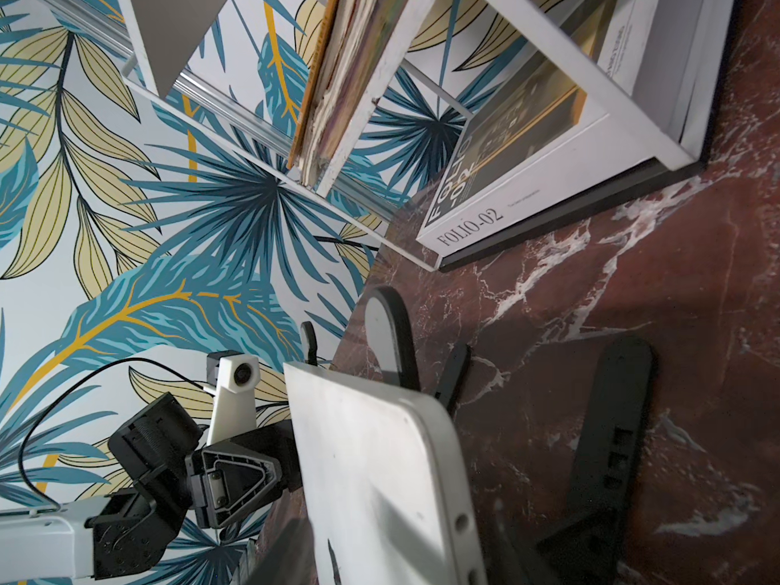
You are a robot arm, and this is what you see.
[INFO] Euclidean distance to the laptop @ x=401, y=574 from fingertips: 0.3 inches
